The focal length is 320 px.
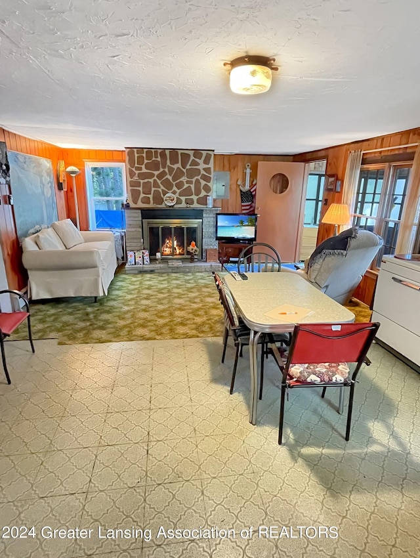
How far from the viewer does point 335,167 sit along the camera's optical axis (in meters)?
4.94

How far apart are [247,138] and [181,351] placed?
299 cm

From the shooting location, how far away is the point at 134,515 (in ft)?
5.08

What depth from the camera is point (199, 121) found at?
3178mm

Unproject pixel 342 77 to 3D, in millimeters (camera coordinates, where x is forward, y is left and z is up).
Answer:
(1788, -750, 1138)

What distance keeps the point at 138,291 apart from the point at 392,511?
3.83m

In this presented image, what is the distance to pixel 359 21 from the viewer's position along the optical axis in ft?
3.87

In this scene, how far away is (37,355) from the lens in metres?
2.94

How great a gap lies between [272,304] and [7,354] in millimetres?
2484

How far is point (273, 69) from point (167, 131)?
7.90ft

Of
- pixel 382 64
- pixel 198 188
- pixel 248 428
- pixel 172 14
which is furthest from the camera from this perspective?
pixel 198 188

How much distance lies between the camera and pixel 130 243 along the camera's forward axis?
599 centimetres

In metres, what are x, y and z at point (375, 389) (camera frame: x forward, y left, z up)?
(2.52, -1.32, -0.88)

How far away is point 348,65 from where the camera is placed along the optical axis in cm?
162

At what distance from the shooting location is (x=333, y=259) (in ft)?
10.7

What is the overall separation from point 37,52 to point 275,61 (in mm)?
1139

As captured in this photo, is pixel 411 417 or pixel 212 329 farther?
pixel 212 329

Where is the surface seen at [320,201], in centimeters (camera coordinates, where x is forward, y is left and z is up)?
(693, -242, 169)

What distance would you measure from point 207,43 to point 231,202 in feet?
17.4

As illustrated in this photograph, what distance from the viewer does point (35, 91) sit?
2164mm

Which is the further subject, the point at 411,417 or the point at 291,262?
the point at 291,262

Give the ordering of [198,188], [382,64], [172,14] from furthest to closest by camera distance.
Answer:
[198,188]
[382,64]
[172,14]
